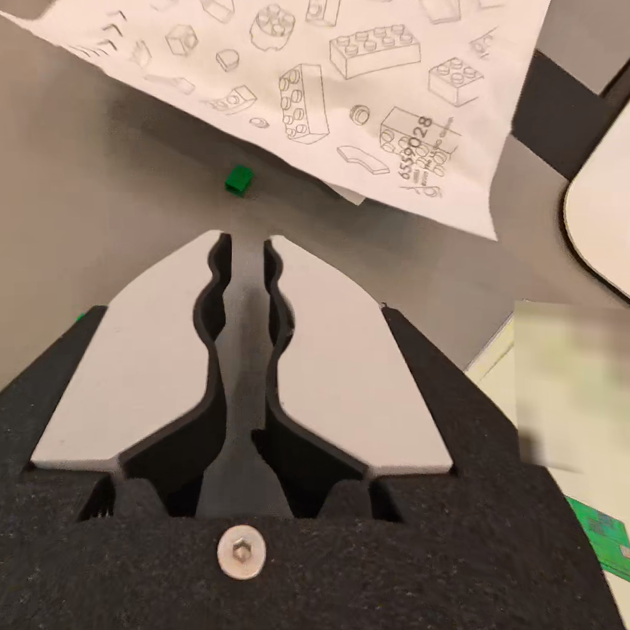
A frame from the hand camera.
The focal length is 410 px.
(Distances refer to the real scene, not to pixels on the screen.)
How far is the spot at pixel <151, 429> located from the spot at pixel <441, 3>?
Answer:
~16.9 centimetres.
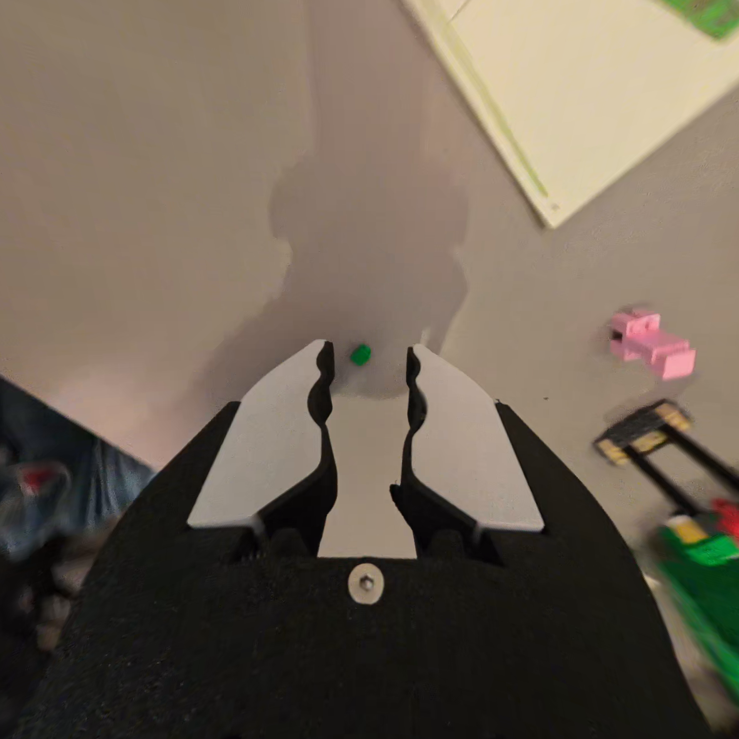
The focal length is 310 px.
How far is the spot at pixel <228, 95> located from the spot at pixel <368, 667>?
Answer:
~20.2 centimetres.
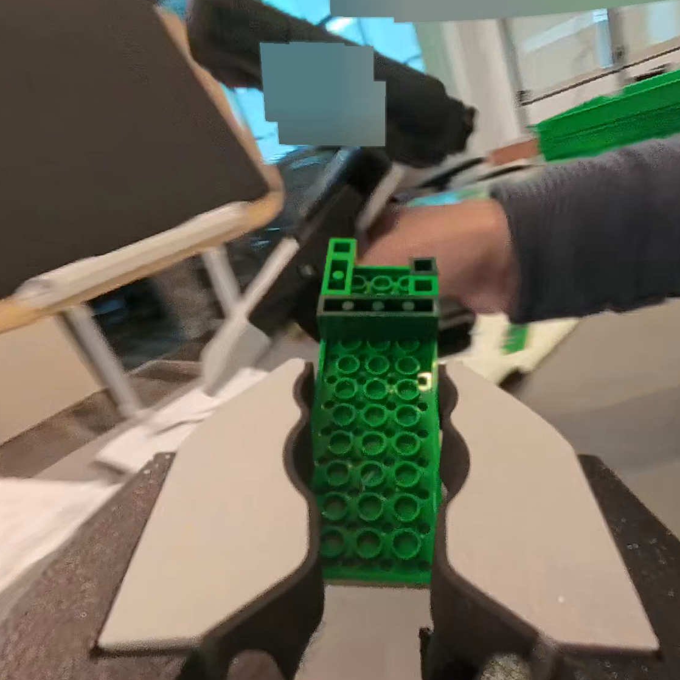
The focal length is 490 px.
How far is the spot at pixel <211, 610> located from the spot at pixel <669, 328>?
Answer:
~37.3 centimetres.
